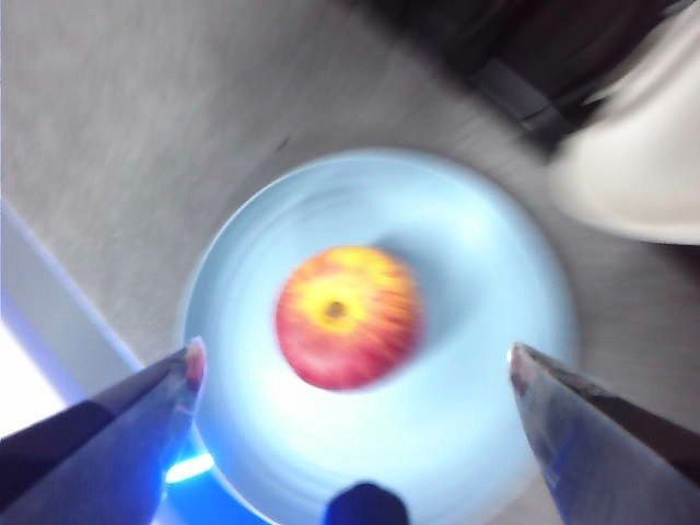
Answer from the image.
Does hugging the left side of the frame give less or more clearance from the plate seen at <481, 275> than hugging the right side?
=> more
Which way does the plate seen at <481, 275> travel if it's shoved outward, away from the photo's middle, right or left?
=> right
